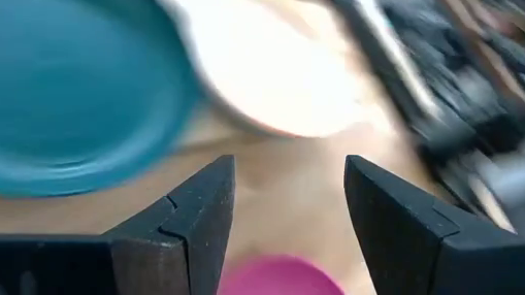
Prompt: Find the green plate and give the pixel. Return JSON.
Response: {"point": [36, 68]}

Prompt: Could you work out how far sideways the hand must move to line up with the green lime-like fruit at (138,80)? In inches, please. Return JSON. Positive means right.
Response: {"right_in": null}

